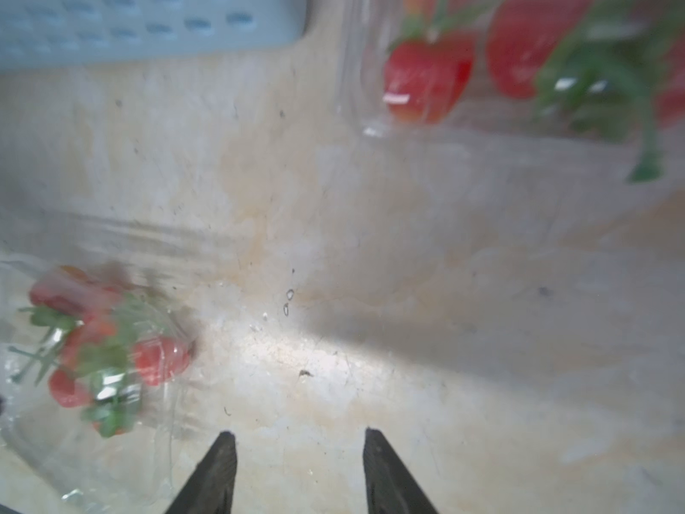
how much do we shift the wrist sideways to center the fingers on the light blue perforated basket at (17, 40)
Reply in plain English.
Centering the tool tip on the light blue perforated basket at (17, 40) calls for a sideways translation of 10.4 cm to the left.
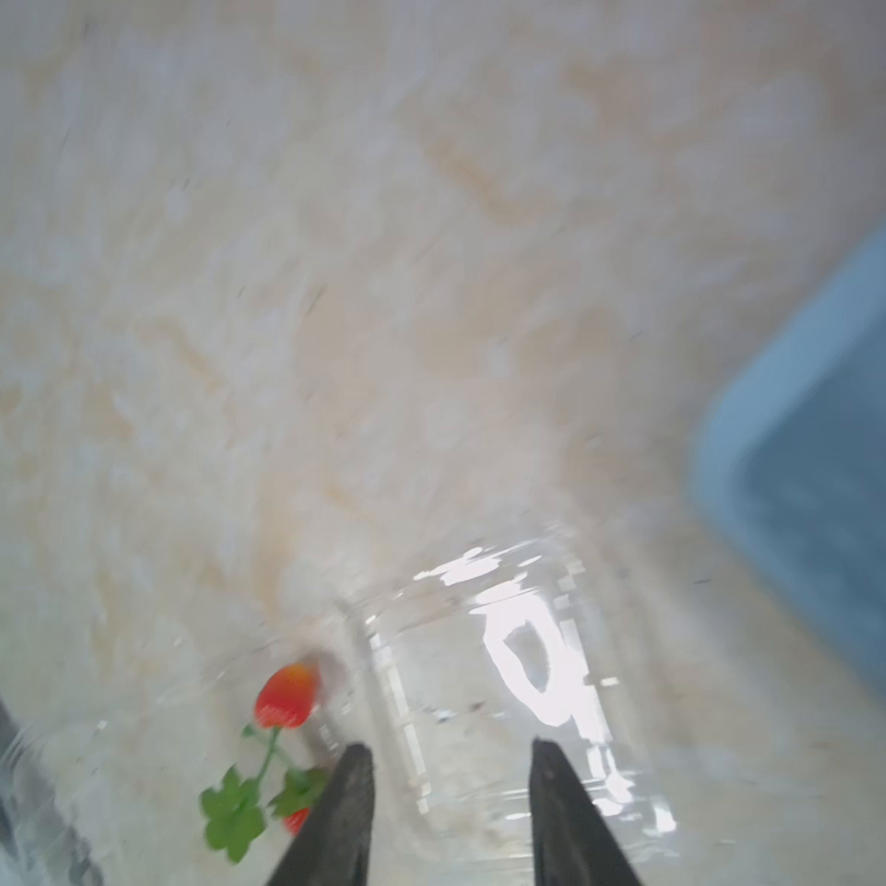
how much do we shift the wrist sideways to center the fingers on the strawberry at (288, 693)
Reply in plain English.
Centering the tool tip on the strawberry at (288, 693) calls for a sideways translation of 6.6 cm to the left.
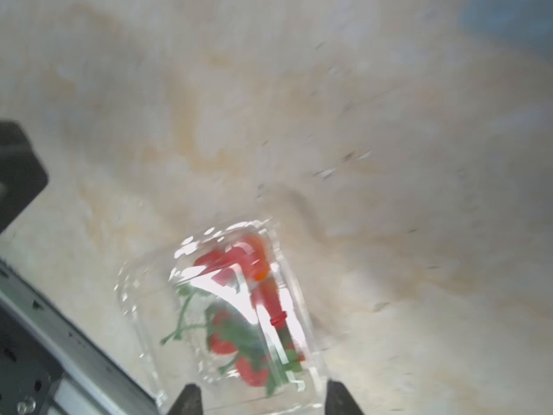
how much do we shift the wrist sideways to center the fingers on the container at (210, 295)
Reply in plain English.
Centering the tool tip on the container at (210, 295) calls for a sideways translation of 3.7 cm to the left.
